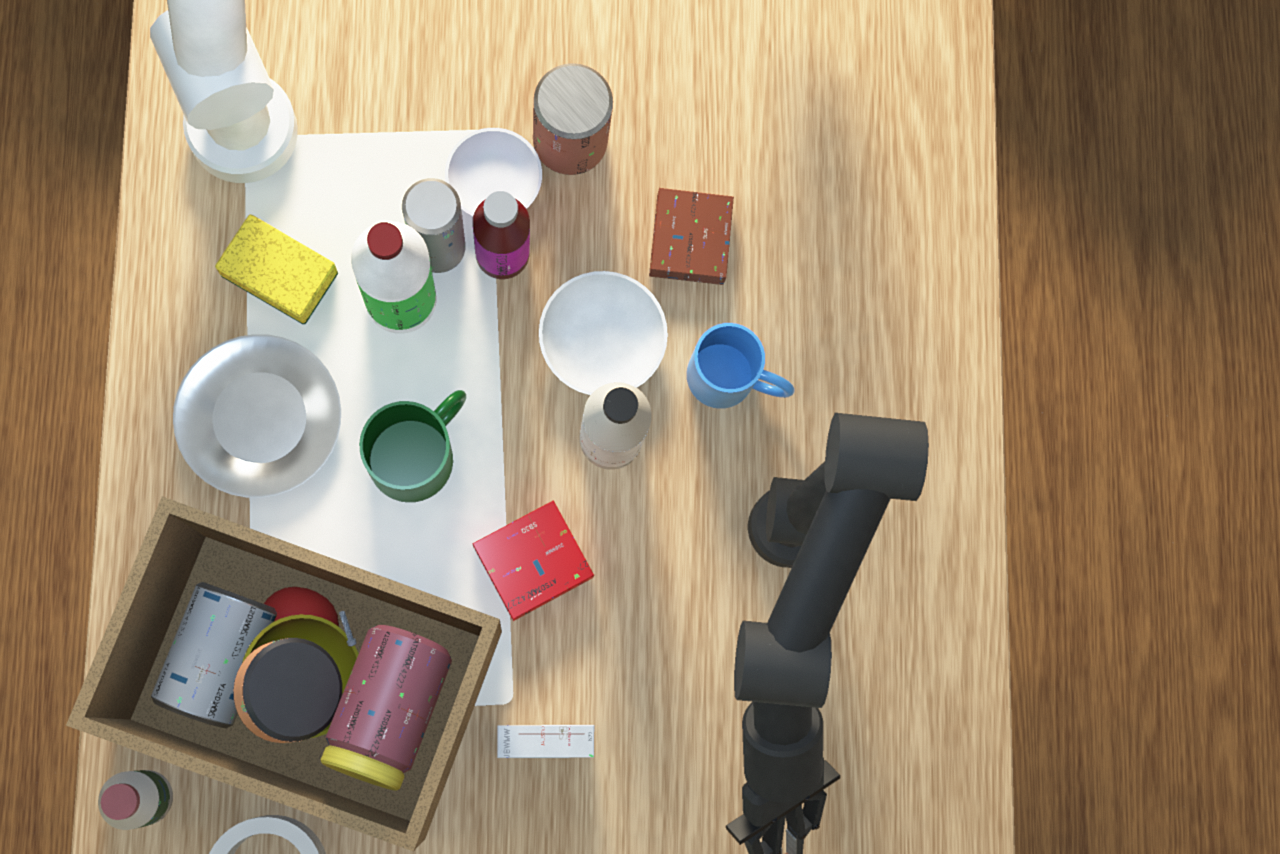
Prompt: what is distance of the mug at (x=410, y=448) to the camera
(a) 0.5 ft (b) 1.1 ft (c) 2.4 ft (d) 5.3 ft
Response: (d) 5.3 ft

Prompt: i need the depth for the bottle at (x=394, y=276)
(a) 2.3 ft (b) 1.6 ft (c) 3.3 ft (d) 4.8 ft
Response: (d) 4.8 ft

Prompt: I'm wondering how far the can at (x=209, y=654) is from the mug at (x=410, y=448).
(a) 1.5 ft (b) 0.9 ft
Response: (b) 0.9 ft

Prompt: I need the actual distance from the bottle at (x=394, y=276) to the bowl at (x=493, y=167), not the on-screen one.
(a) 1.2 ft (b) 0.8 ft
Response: (b) 0.8 ft

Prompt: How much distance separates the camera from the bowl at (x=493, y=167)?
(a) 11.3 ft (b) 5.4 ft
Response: (b) 5.4 ft

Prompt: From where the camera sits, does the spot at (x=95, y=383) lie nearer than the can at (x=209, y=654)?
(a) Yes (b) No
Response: (b) No

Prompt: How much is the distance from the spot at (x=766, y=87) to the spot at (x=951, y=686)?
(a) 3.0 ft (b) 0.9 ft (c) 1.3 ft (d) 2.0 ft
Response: (d) 2.0 ft

